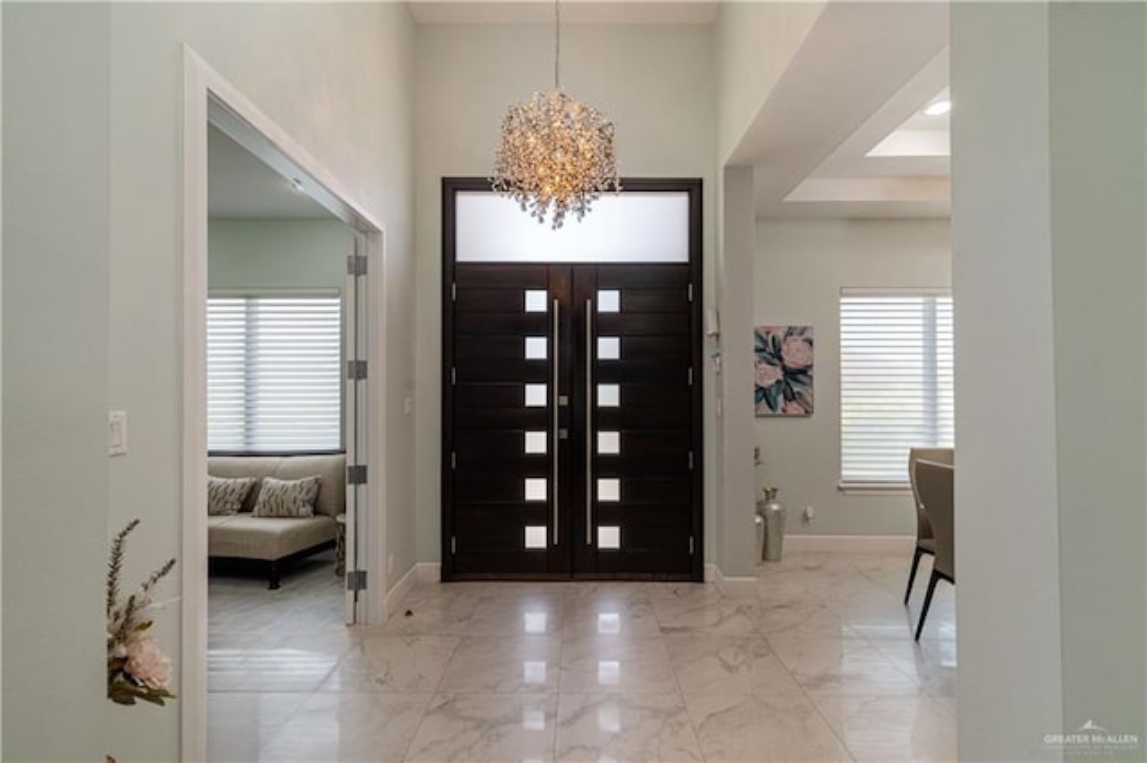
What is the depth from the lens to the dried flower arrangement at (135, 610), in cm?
126.7
